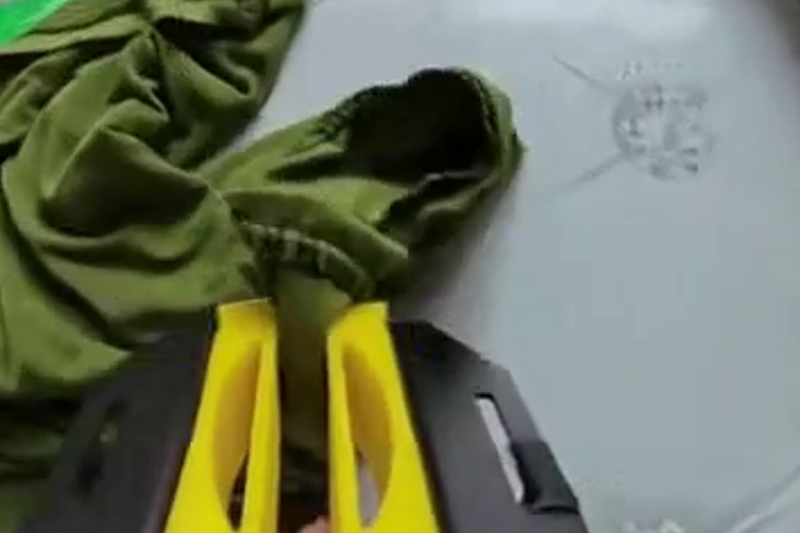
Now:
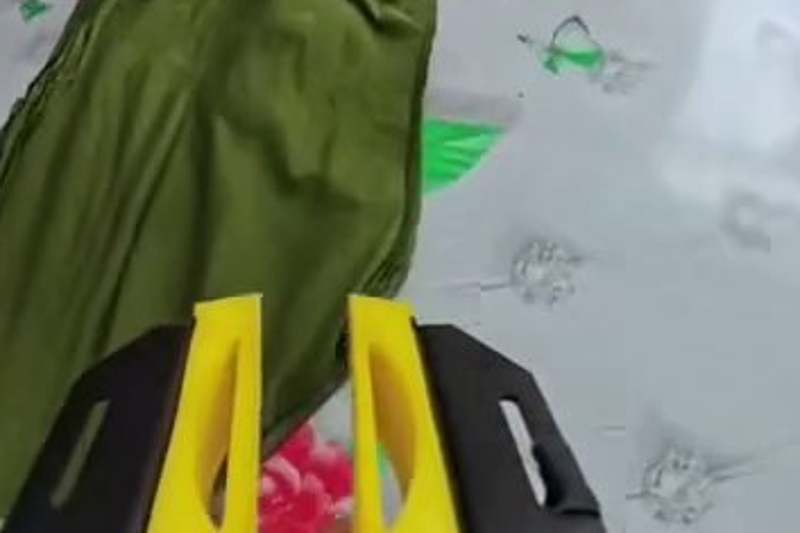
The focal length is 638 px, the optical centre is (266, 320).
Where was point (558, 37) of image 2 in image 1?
out of view
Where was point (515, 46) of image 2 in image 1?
out of view
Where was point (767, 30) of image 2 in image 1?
out of view
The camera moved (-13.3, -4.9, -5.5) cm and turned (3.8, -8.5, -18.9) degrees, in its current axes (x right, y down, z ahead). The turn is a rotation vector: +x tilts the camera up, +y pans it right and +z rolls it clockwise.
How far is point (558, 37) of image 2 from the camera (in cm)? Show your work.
In image 1: out of view, so can't triangulate
Depth ≈ 36.4 cm
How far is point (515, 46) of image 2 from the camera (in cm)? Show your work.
In image 1: out of view, so can't triangulate
Depth ≈ 37.2 cm
